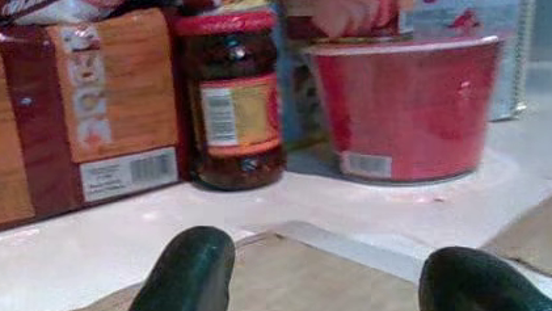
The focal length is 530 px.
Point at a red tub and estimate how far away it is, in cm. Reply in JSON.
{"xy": [405, 104], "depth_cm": 31.3}
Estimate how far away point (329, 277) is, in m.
0.228
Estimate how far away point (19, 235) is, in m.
0.304
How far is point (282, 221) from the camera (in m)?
0.296
